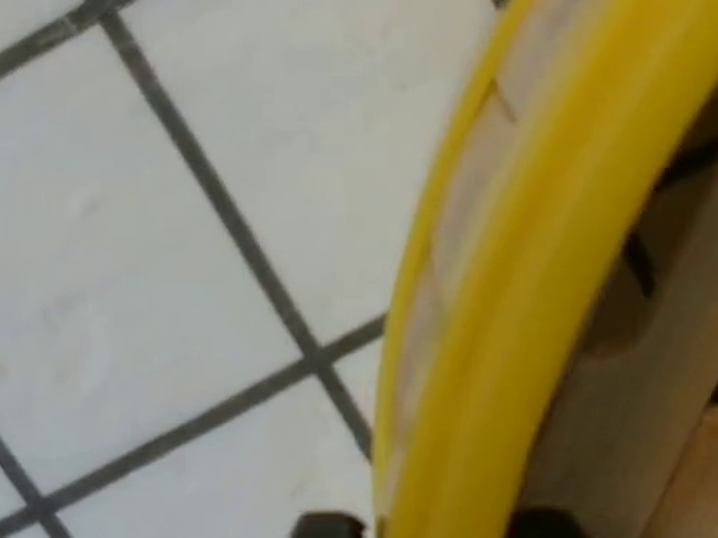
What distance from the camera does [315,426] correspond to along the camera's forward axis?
16.6 cm

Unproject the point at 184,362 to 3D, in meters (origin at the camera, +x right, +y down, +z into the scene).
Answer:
(-0.022, 0.012, 0.164)

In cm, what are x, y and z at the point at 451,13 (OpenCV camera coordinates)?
(1.1, -3.0, 15.2)

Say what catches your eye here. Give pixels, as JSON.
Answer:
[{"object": "steamer", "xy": [582, 161]}]

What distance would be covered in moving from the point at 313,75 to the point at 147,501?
59 mm

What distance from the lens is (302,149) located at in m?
0.157

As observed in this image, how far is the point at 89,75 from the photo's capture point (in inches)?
6.13

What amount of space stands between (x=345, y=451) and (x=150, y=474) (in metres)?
0.025

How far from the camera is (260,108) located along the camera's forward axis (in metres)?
0.156

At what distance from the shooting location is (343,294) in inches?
6.36

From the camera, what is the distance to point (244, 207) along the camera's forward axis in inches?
6.26

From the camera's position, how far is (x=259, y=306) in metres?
0.162

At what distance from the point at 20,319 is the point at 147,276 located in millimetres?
17

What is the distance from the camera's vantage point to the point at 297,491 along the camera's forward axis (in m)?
0.168
